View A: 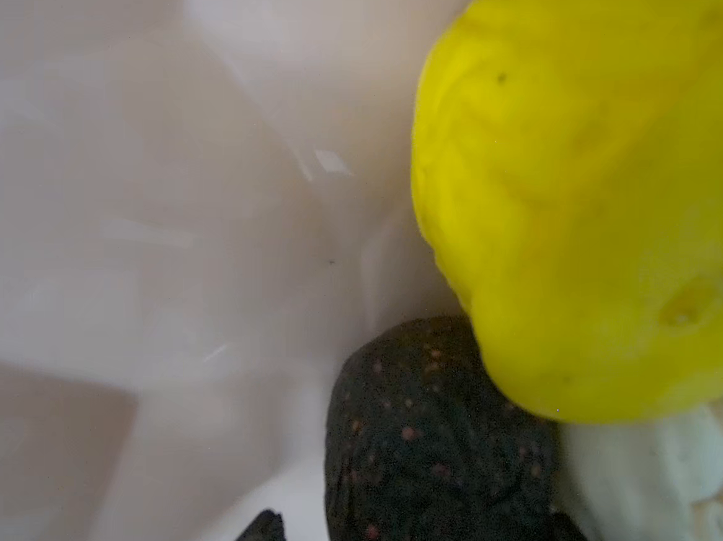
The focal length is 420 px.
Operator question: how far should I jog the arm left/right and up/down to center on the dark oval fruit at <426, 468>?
right 0.3 centimeters; up 2.8 centimeters
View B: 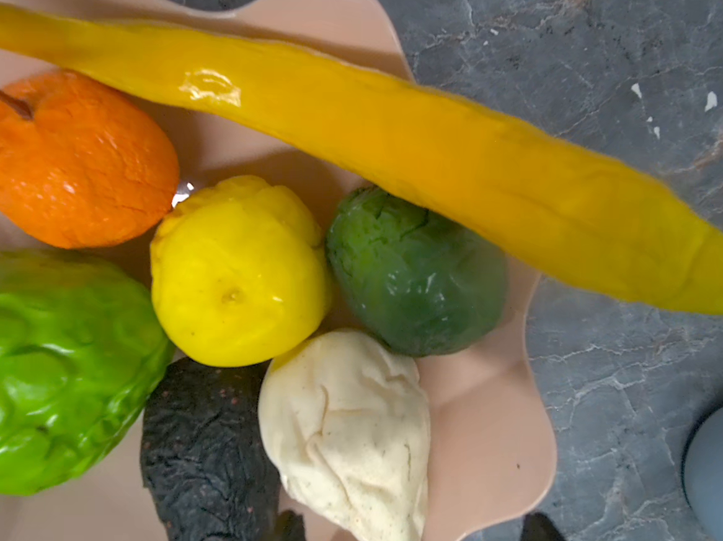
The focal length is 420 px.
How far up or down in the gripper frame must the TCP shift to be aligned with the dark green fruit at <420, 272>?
up 3.4 centimeters
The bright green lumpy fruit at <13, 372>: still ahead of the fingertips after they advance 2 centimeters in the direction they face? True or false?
true
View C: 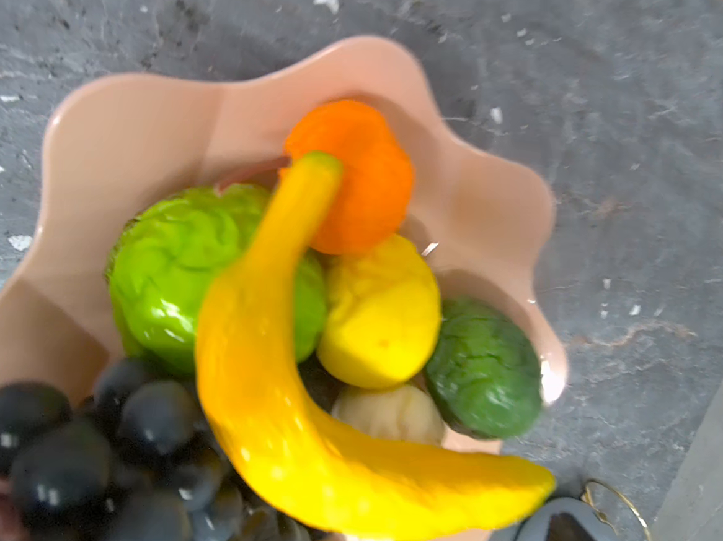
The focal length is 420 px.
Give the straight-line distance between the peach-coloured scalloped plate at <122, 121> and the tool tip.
14.0 centimeters
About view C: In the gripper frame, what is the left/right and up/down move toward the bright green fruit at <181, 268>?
left 7.0 centimeters; up 3.7 centimeters
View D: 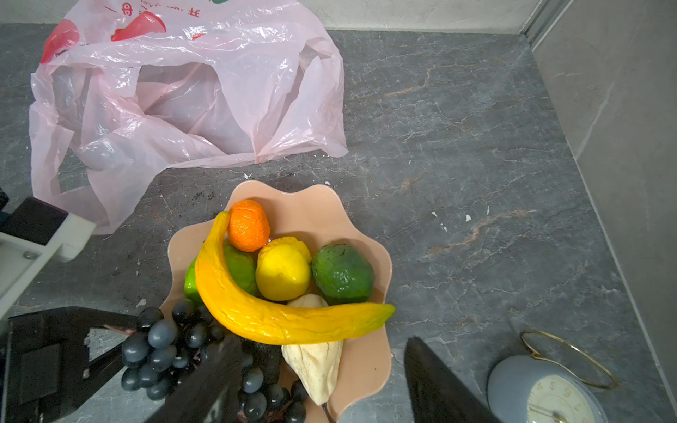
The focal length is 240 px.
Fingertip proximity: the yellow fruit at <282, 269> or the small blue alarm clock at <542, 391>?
the yellow fruit
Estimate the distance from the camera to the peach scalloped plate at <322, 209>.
29.4 centimeters
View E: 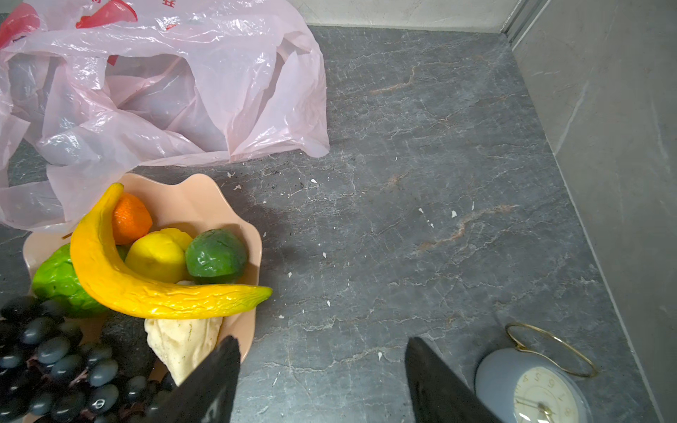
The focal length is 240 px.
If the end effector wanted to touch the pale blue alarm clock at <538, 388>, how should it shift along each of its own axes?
right 20.8 centimeters; down 15.5 centimeters; forward 6.8 centimeters
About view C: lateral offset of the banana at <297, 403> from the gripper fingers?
left 3.3 centimeters
